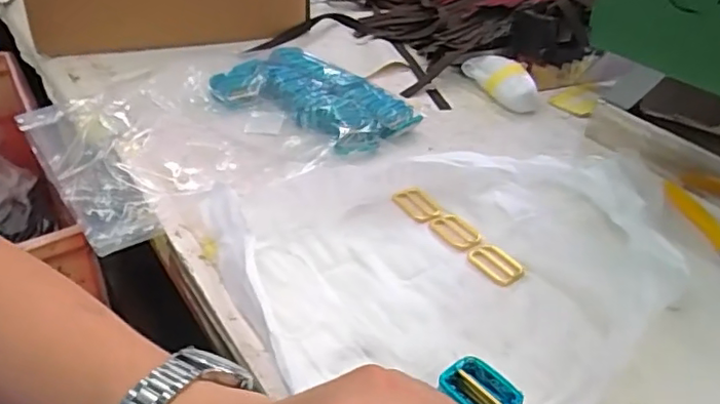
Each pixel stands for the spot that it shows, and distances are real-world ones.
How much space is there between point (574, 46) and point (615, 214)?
321mm

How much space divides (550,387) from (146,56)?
0.656m

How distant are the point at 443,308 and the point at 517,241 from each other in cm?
10.7

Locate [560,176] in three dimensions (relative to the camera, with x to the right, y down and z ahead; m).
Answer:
(0.197, -0.025, 0.590)

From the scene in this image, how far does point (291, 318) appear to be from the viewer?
44.9 cm

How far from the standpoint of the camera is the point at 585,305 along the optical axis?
45.6cm

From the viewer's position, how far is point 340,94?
2.243 ft

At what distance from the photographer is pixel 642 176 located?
0.617 m

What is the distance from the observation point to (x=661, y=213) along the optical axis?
0.577 metres

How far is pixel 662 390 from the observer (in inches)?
16.17

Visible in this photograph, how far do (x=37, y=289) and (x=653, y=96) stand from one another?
1.929 ft

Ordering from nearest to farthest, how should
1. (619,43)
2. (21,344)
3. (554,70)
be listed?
(21,344), (619,43), (554,70)

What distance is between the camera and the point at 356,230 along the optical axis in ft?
1.722

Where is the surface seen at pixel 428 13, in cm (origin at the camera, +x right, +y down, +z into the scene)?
(11.0, -30.1, 95.1)

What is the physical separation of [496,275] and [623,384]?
4.95 inches

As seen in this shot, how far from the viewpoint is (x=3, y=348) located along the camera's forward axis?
30.9 centimetres

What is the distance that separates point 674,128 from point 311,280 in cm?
40.9

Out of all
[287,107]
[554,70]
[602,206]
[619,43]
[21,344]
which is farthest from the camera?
[554,70]

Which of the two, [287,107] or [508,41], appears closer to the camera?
[287,107]

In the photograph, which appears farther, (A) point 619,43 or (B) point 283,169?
(B) point 283,169

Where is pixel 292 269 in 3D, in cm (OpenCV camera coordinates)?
(-5.5, 5.4, 48.9)

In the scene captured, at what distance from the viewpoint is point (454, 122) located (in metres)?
0.719

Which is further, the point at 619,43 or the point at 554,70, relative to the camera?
the point at 554,70
